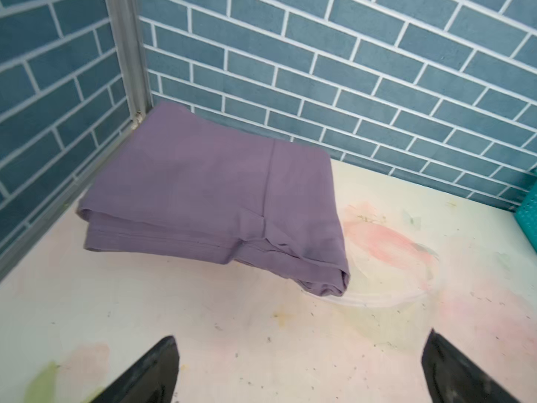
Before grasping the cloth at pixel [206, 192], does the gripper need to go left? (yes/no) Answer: yes
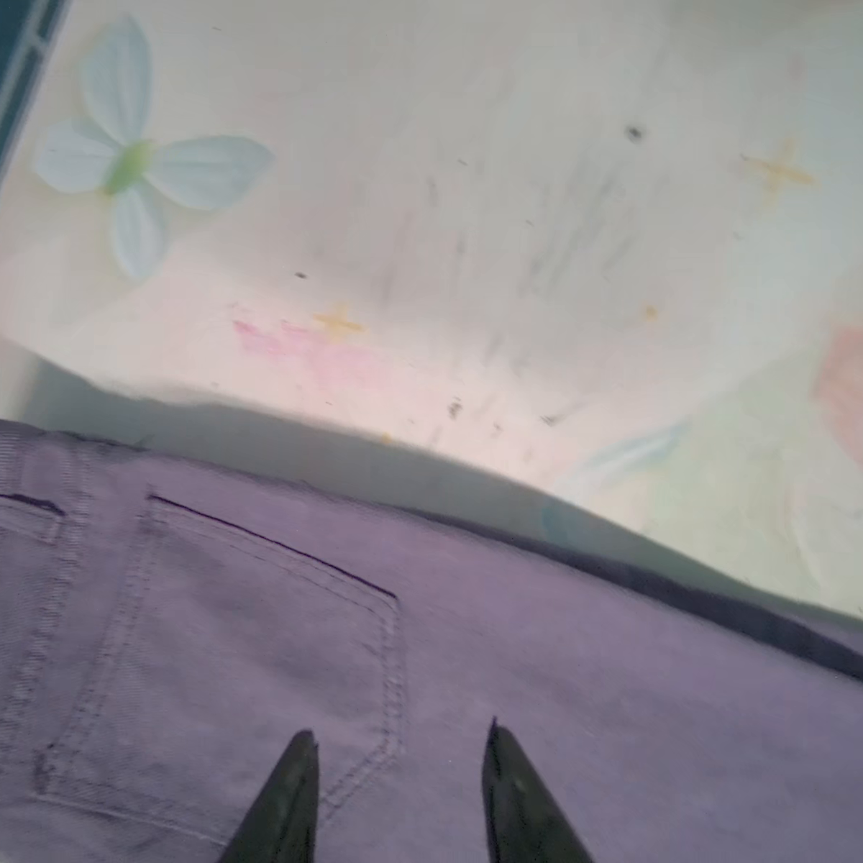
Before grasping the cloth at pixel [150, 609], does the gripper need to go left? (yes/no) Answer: yes
